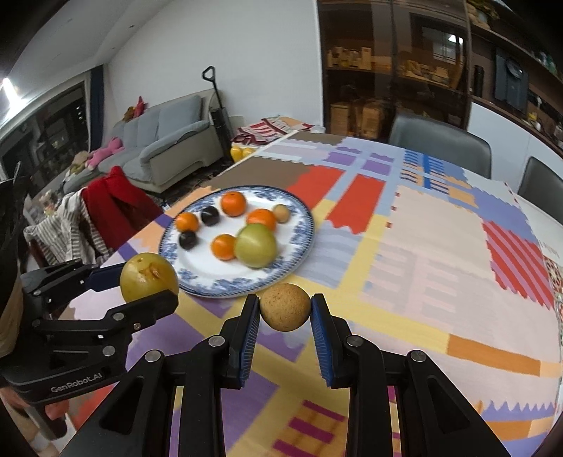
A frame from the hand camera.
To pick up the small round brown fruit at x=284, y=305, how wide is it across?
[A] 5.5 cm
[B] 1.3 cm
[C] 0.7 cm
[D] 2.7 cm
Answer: [D]
